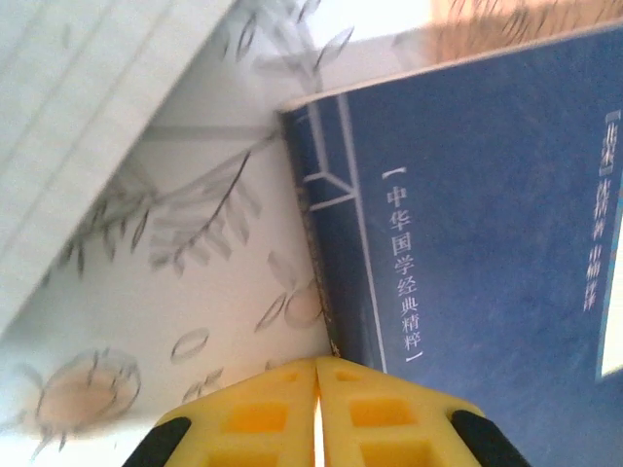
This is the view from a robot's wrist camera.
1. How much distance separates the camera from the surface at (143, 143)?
about 6.3 centimeters
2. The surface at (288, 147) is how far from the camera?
about 7.2 centimeters
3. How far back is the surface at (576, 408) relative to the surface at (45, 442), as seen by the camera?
about 5.0 centimeters
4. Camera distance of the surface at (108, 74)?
about 4.7 centimeters
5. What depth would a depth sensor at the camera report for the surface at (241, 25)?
about 6.3 centimeters
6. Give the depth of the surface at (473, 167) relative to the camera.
about 8.1 centimeters
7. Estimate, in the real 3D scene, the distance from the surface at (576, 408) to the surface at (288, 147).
about 12.9 centimeters
